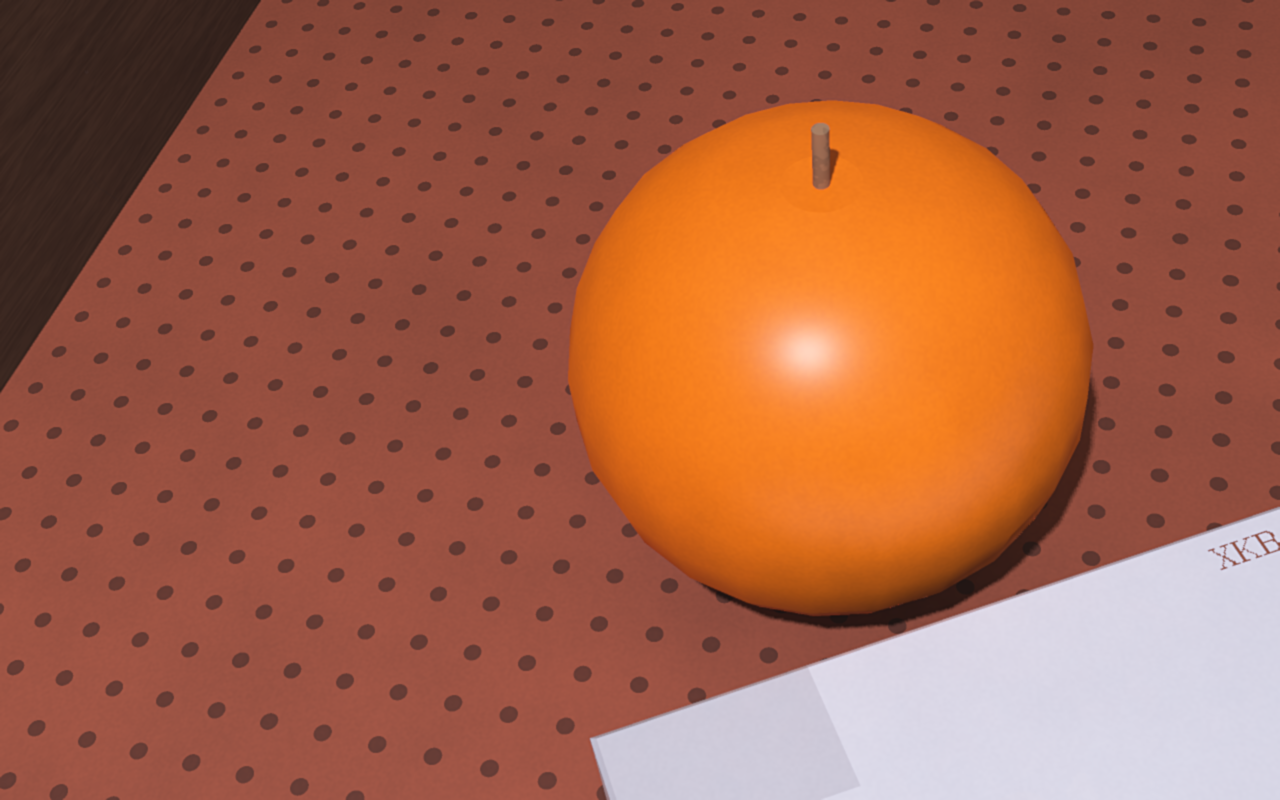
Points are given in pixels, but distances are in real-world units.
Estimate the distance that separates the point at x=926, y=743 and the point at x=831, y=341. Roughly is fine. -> It's about 6 centimetres.
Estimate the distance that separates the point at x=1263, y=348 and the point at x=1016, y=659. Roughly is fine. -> It's about 11 centimetres.
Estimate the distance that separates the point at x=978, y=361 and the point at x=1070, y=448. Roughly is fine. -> It's about 3 centimetres.
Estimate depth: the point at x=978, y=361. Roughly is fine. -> I'd estimate 22 centimetres.
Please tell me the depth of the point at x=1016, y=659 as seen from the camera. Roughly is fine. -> Roughly 22 centimetres.
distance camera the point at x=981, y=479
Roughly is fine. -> Close to 22 centimetres.
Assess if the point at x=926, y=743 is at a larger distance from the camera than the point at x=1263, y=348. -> No
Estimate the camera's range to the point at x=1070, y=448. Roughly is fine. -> It's 24 centimetres away.
